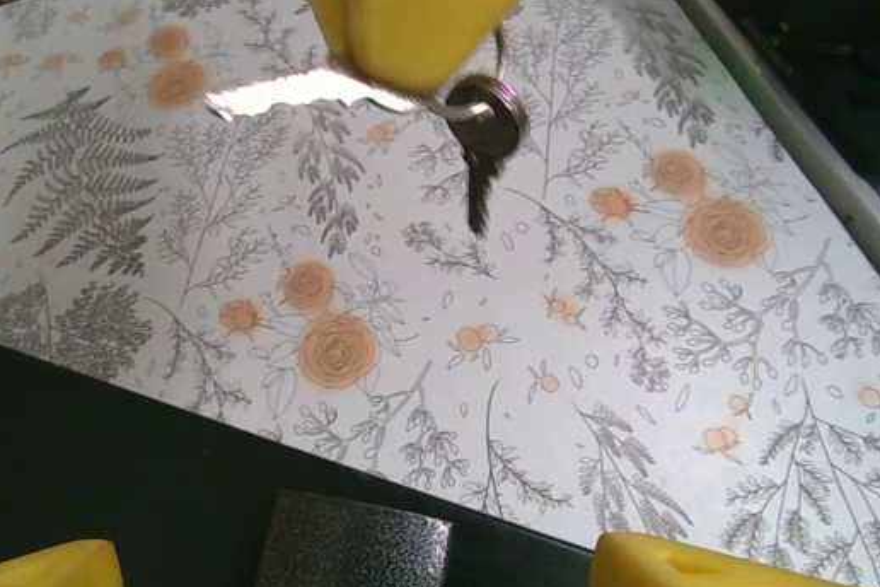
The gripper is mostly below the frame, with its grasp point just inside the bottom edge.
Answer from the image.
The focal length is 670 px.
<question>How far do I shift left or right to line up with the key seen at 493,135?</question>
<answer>2.5 centimetres right</answer>
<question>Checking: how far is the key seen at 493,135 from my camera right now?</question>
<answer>11.9 centimetres</answer>
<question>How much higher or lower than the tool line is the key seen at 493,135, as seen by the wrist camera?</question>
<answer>5.0 centimetres up</answer>
